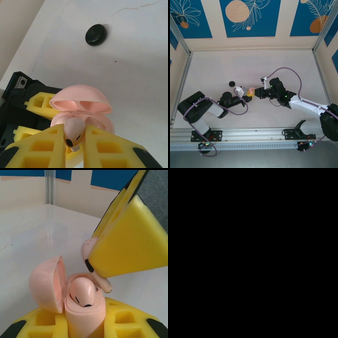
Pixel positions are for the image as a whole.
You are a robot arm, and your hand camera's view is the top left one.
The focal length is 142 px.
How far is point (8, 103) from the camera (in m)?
0.14
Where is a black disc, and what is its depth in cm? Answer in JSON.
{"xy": [96, 34], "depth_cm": 29.3}
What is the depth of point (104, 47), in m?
0.29
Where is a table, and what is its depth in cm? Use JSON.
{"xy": [146, 67], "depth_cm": 22.3}
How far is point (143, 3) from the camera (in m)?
0.27
